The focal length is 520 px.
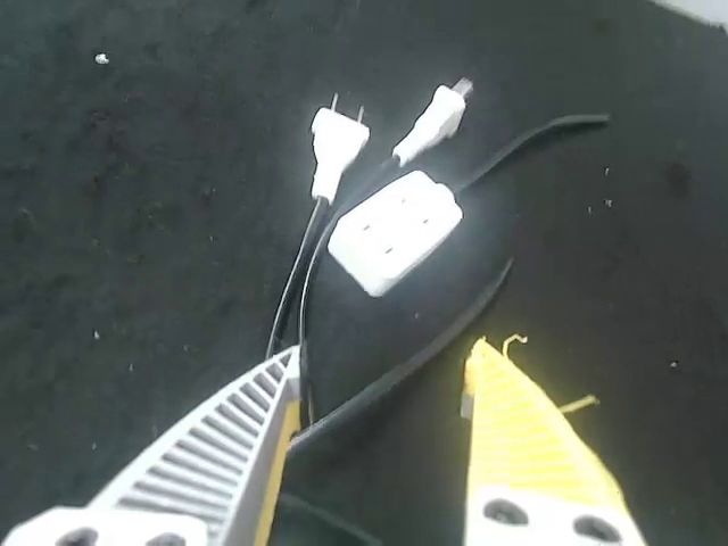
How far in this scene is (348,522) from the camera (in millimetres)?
162

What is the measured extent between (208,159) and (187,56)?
5.7 cm

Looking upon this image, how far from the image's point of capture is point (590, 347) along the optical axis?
8.28 inches

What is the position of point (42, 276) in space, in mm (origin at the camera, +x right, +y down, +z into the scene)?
(-103, 3, 174)

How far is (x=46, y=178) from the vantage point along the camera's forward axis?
0.189 metres

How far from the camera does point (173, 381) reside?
0.168m

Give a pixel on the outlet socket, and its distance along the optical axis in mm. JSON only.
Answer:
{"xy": [395, 228], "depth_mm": 190}

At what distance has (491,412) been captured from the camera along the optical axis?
0.329 feet

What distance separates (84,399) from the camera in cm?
16.0

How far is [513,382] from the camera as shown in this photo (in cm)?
10.9

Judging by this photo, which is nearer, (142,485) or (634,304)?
(142,485)

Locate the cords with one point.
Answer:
(302,296)

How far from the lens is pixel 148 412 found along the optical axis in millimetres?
162

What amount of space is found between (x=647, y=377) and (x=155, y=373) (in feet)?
0.619

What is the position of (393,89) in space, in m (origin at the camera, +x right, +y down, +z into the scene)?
(0.020, -0.086, 0.250)

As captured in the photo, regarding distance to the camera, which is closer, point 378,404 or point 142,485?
point 142,485

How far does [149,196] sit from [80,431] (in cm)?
8.6

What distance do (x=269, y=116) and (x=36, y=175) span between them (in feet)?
0.302
